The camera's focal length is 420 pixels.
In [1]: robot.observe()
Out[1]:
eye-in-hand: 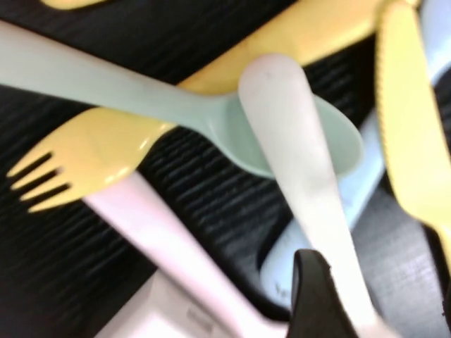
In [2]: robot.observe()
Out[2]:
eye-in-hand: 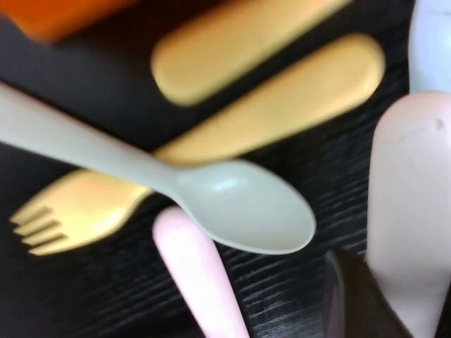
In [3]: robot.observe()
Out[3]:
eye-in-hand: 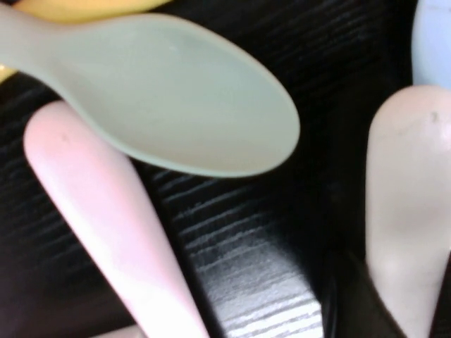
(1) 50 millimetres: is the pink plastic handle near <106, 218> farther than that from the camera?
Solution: yes
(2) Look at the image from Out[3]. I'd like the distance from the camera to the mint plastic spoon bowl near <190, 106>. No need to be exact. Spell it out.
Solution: one hundred millimetres
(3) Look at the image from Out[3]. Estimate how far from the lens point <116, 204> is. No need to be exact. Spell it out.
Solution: one hundred five millimetres
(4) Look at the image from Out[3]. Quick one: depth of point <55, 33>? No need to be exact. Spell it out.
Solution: ninety-five millimetres
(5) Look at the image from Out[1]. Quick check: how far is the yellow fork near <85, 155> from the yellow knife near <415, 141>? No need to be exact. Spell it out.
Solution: one hundred twelve millimetres
